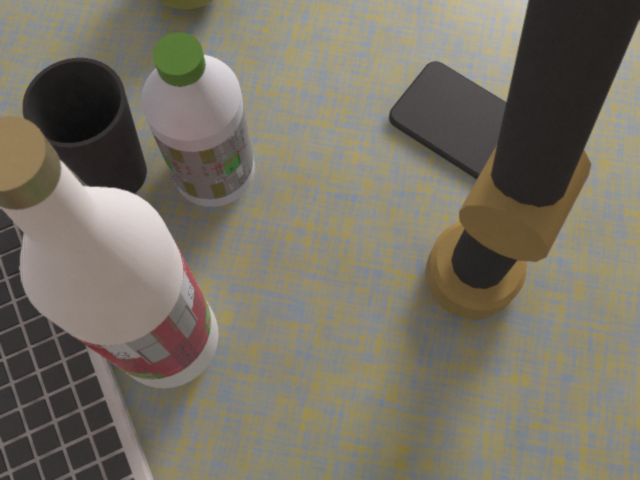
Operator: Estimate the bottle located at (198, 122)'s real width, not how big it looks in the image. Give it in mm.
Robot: It's about 63 millimetres across.
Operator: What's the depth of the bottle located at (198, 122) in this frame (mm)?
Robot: Roughly 471 millimetres.
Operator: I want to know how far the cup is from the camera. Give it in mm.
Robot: 547 millimetres.
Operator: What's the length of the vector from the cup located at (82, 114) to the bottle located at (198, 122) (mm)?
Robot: They're about 126 millimetres apart.
